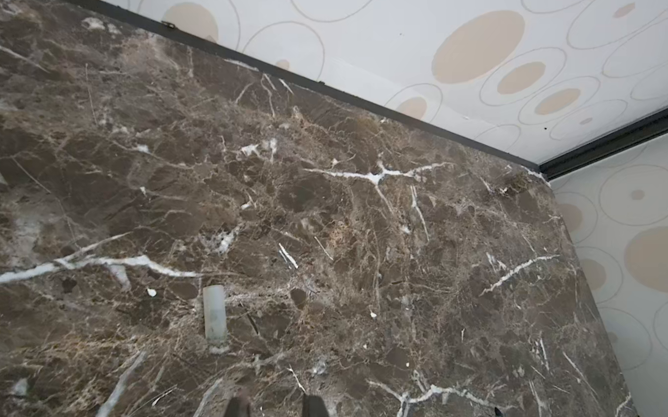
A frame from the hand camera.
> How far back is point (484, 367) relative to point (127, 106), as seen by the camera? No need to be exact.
0.17 meters
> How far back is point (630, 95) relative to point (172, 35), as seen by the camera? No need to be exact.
0.33 meters
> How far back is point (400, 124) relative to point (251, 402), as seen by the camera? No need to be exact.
0.26 meters
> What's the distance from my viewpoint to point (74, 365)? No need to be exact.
0.17 meters
